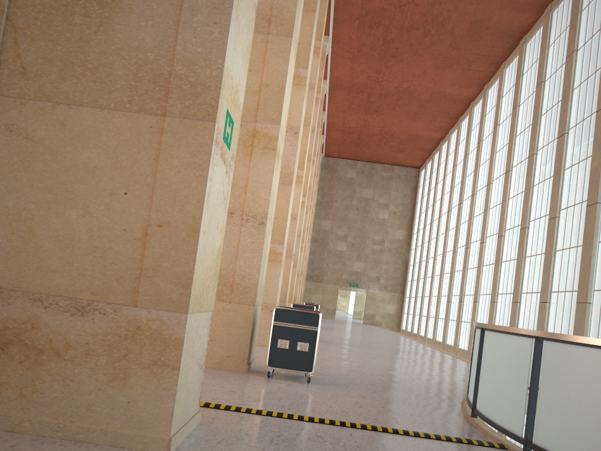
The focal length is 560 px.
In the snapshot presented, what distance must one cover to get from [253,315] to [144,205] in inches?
265

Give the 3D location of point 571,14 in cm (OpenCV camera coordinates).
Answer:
(1162, -899, 2464)

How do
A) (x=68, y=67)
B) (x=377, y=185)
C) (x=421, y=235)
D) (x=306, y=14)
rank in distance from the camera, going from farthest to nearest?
1. (x=377, y=185)
2. (x=421, y=235)
3. (x=306, y=14)
4. (x=68, y=67)

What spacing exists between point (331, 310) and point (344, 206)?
445 inches

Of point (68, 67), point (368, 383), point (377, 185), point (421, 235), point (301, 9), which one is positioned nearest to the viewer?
point (68, 67)

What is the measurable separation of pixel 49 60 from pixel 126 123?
1116 mm

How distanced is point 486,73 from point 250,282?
2878 centimetres

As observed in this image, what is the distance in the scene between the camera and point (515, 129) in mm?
30040

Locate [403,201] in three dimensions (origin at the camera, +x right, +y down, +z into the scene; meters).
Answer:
(11.03, -2.59, 60.45)

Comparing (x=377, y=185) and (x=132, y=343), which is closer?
(x=132, y=343)

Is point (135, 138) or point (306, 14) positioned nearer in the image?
point (135, 138)

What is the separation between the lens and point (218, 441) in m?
6.35

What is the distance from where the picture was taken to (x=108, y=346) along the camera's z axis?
229 inches

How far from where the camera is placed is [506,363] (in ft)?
28.7

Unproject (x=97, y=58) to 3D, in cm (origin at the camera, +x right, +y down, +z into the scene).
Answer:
(-221, -181, 628)

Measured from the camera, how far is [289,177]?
19490 millimetres

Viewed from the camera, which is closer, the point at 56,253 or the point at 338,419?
the point at 56,253

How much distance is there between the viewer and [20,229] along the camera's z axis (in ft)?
19.8

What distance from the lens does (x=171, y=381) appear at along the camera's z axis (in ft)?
18.9

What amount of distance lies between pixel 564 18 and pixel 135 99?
25159 mm

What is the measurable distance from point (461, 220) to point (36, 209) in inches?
1420

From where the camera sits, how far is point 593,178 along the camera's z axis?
2008cm

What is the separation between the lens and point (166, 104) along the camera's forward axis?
6.19m
